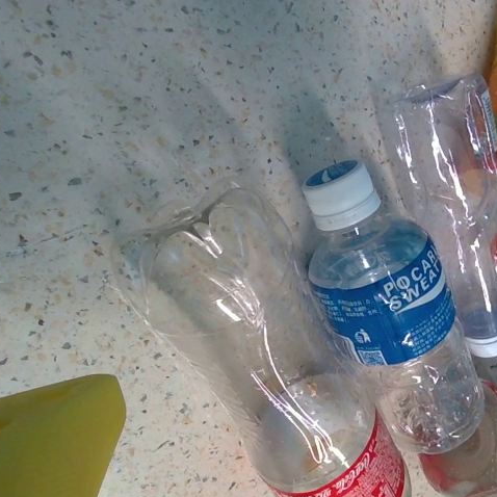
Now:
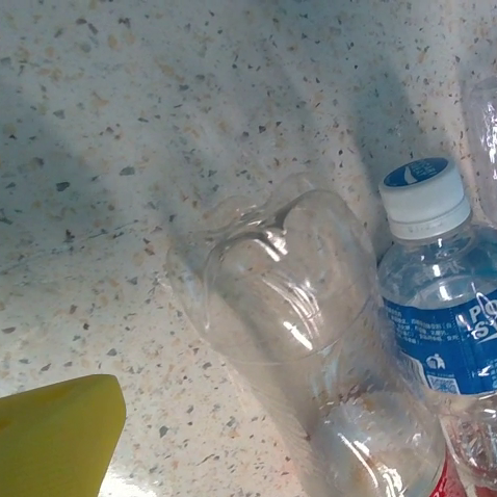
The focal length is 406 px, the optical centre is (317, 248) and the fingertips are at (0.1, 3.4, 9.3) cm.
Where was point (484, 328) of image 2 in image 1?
[397, 301]
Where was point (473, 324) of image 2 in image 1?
[388, 299]
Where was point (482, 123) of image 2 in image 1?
[397, 132]
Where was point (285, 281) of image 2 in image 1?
[211, 264]
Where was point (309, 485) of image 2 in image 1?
[261, 464]
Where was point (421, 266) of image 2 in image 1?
[342, 253]
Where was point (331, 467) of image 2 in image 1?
[281, 446]
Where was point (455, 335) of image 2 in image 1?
[374, 309]
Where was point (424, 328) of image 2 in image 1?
[349, 306]
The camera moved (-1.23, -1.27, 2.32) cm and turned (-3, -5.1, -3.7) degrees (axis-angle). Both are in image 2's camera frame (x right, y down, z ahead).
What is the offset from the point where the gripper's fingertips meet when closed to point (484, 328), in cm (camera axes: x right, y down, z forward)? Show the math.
Match in image 1: (397, 301)
Lens distortion: small
With the camera's turn undone = (397, 301) rotated by (3, 5.1, 3.7) degrees = (432, 287)
Parallax in x = 432 - 484 = -52 px
Pixels from centre = 432 - 317 = 115 px
Depth = (focal length * move right - pixels from centre * move ahead) / parallax = (406 * (-1.23) - 115 * 2.32) / (-52) = (-499.38 - 266.8) / (-52) = -766.18 / (-52) = 14.7 cm
Right of the camera = (x - centre x) * depth / focal length = (484 - 317) * 14.7 / 406 = 6.0 cm
Down from the camera = (y - centre y) * depth / focal length = (328 - 248) * 14.7 / 406 = 2.9 cm
From the fingertips = (right, down, depth) - fingertips = (6.0, 2.9, 14.7) - (0.1, 3.4, 9.3) = (5.9, -0.5, 5.4) cm
If I closed now, would that point be between the fingertips? no
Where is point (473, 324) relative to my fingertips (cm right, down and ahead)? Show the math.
Match in image 1: (388, 299)
Lens distortion: small
With the camera's turn undone = (388, 299) rotated by (3, 5.1, 3.7) degrees = (423, 284)
Parallax in x = 423 - 473 = -50 px
Pixels from centre = 423 - 317 = 106 px
Depth = (focal length * move right - pixels from centre * move ahead) / parallax = (406 * (-1.23) - 106 * 2.32) / (-50) = (-499.38 - 245.92) / (-50) = -745.3 / (-50) = 14.9 cm
Right of the camera = (x - centre x) * depth / focal length = (473 - 317) * 14.9 / 406 = 5.7 cm
Down from the camera = (y - centre y) * depth / focal length = (324 - 248) * 14.9 / 406 = 2.8 cm
From the fingertips = (right, down, depth) - fingertips = (5.7, 2.8, 14.9) - (0.1, 3.4, 9.3) = (5.6, -0.6, 5.6) cm
If I closed now, would that point be between the fingertips? no
